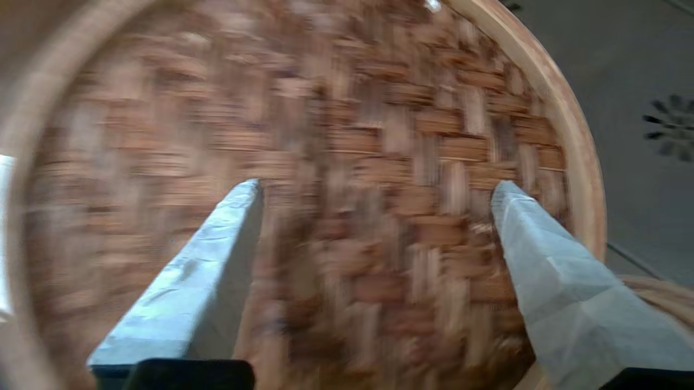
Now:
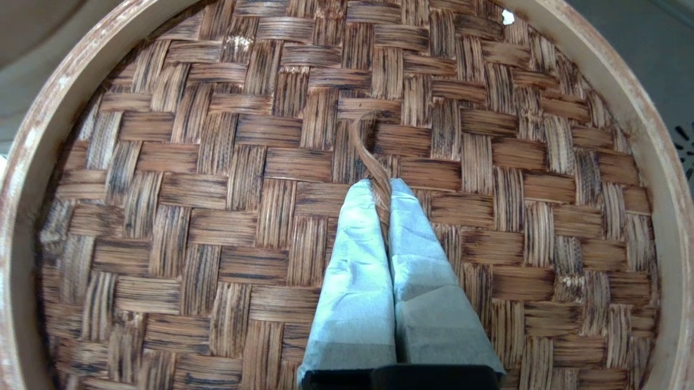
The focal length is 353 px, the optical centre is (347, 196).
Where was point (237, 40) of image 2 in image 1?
[189, 36]
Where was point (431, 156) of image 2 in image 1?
[355, 124]
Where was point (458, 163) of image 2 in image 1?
[380, 130]
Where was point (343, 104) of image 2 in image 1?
[280, 86]
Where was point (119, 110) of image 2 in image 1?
[89, 105]
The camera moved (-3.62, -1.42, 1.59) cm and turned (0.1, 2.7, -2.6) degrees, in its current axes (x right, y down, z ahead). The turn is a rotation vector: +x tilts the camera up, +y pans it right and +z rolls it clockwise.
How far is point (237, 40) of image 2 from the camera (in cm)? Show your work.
Same point in image 1: (189, 36)
Lens distortion: small
Corrected for the turn = (189, 36) rotated by (-0.1, -2.7, 2.6) degrees = (176, 26)
Parallax in x = 176 - 237 = -61 px
Pixels from centre = 176 - 347 = -171 px
Depth = (focal length * move right - pixels from centre * move ahead) / parallax = (353 * (-3.62) - (-171) * 1.59) / (-61) = (-1277.86 - (-271.89)) / (-61) = -1005.97 / (-61) = 16.5 cm
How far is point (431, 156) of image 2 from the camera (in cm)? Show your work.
Same point in image 1: (355, 124)
Lens distortion: small
Corrected for the turn = (355, 124) rotated by (-0.1, -2.7, 2.6) degrees = (342, 125)
Parallax in x = 342 - 431 = -89 px
Pixels from centre = 342 - 347 = -5 px
Depth = (focal length * move right - pixels from centre * move ahead) / parallax = (353 * (-3.62) - (-5) * 1.59) / (-89) = (-1277.86 - (-7.95)) / (-89) = -1269.91 / (-89) = 14.3 cm
